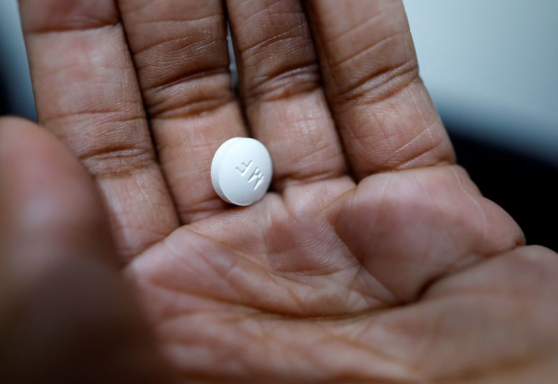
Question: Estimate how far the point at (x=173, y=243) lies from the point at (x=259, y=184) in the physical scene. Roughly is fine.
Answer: about 2cm

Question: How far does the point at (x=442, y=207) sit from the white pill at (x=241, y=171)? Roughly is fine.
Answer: about 3cm

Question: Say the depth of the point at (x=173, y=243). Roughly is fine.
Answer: about 11cm

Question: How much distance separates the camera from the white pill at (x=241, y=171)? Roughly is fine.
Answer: about 12cm

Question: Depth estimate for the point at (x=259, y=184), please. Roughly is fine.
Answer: about 12cm

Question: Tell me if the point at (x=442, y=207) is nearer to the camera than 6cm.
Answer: no

